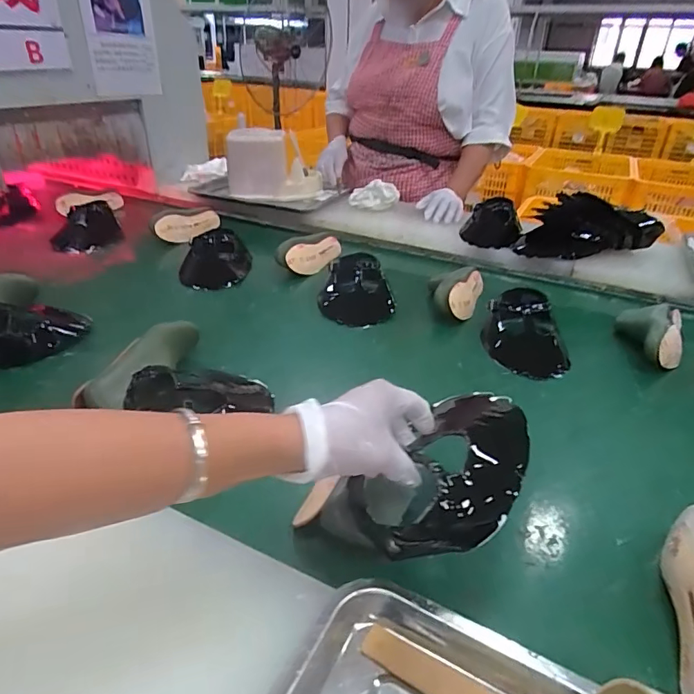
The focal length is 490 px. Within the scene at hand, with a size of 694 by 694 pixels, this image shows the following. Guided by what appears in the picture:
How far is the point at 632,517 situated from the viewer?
0.511 m

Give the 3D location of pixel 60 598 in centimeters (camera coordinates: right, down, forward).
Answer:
(-22.1, 19.4, 37.7)

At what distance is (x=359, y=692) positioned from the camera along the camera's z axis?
0.319 metres

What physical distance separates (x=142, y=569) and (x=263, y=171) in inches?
46.44

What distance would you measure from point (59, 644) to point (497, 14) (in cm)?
133.1

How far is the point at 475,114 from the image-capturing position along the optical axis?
1.218 metres

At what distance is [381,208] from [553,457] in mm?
843

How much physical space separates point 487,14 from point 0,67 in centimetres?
107.3

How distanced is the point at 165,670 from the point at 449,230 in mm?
1037

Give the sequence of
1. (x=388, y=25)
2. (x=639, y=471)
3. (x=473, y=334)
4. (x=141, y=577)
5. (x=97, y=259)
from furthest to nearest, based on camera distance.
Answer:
(x=388, y=25) > (x=97, y=259) > (x=473, y=334) > (x=639, y=471) > (x=141, y=577)

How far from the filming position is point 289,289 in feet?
3.189

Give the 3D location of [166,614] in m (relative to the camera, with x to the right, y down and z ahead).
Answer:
(-0.134, 0.199, 0.364)

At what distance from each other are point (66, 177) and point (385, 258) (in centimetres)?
119.1

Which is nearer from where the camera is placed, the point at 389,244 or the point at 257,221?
the point at 389,244

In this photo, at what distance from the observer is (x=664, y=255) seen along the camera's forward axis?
977 millimetres

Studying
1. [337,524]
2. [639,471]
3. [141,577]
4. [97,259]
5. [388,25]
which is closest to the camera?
[141,577]

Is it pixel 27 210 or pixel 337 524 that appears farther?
pixel 27 210

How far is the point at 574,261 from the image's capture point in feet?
3.271

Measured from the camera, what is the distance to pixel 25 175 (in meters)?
1.665

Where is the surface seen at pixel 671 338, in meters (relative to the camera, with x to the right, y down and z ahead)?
(0.491, -0.013, 0.741)

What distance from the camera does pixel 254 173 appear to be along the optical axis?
1387mm

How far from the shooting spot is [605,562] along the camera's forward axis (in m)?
0.470

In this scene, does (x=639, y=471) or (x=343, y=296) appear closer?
(x=639, y=471)
